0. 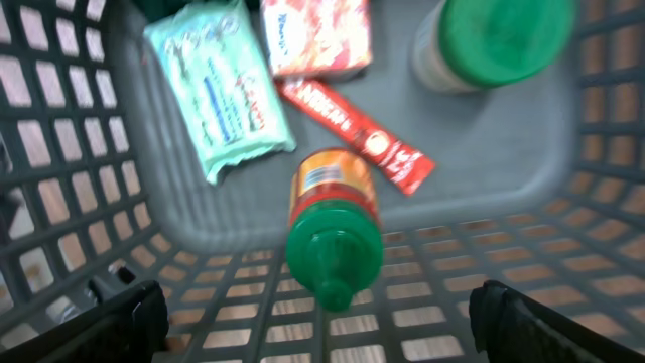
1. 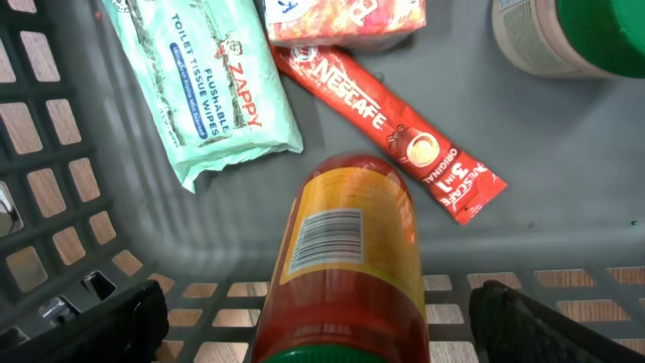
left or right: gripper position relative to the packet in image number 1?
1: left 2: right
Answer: 1
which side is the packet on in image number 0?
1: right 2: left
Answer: 2
